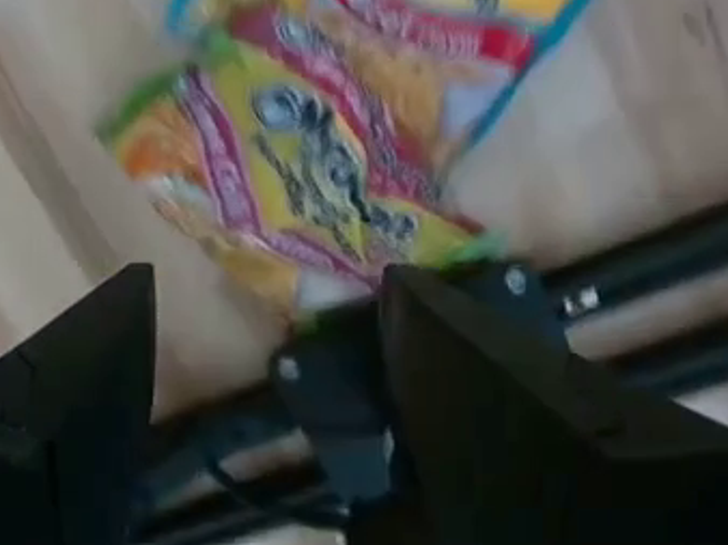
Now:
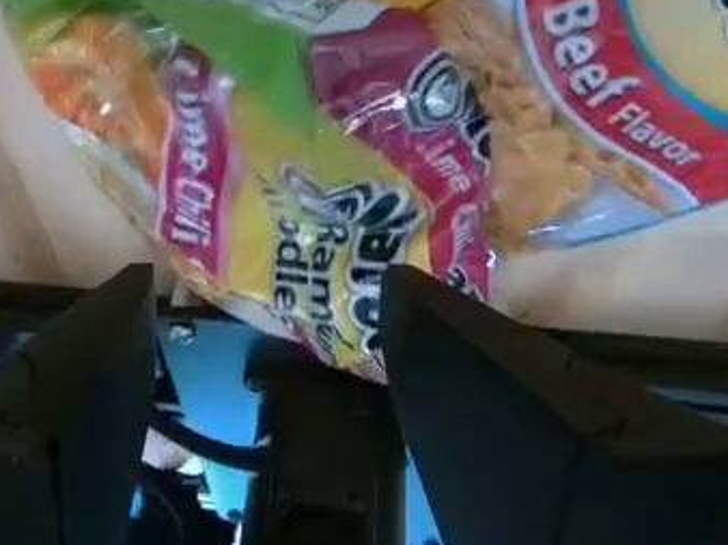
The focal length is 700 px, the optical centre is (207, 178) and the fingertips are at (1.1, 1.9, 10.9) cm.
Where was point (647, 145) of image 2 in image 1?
[449, 46]
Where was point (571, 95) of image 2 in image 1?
[390, 34]
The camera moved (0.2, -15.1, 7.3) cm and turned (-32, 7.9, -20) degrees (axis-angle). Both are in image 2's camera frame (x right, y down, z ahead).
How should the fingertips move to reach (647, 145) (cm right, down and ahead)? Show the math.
In image 1: (449, 46)
Lens distortion: small
Corrected for the turn = (449, 46) rotated by (32, -7.9, 20) degrees = (510, -324)
Parallax in y = -324 - 145 = -469 px
Pixels from centre = -324 - 178 = -502 px
Depth = (focal length * move down - pixels from centre * move ahead) / parallax = (700 * (-15.1) - (-502) * 7.3) / (-469) = (-10570 - (-3664.6)) / (-469) = -6905.4 / (-469) = 14.7 cm
Right of the camera = (x - centre x) * depth / focal length = (647 - 207) * 14.7 / 700 = 9.2 cm
Down from the camera = (y - centre y) * depth / focal length = (145 - 178) * 14.7 / 700 = -0.7 cm
From the fingertips = (right, down, depth) - fingertips = (9.2, -0.7, 14.7) - (1.1, 1.9, 10.9) = (8.1, -2.6, 3.8) cm
Would closing now pinch that exact spot? no
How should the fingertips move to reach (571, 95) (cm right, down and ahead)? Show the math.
In image 1: (390, 34)
Lens distortion: small
Corrected for the turn = (390, 34) rotated by (32, -7.9, 20) degrees = (456, -374)
Parallax in y = -374 - 95 = -469 px
Pixels from centre = -374 - 178 = -552 px
Depth = (focal length * move down - pixels from centre * move ahead) / parallax = (700 * (-15.1) - (-552) * 7.3) / (-469) = (-10570 - (-4029.6)) / (-469) = -6540.4 / (-469) = 13.9 cm
Right of the camera = (x - centre x) * depth / focal length = (571 - 207) * 13.9 / 700 = 7.2 cm
Down from the camera = (y - centre y) * depth / focal length = (95 - 178) * 13.9 / 700 = -1.6 cm
From the fingertips = (right, down, depth) - fingertips = (7.2, -1.6, 13.9) - (1.1, 1.9, 10.9) = (6.1, -3.5, 3.0) cm
Would closing now pinch that exact spot? no
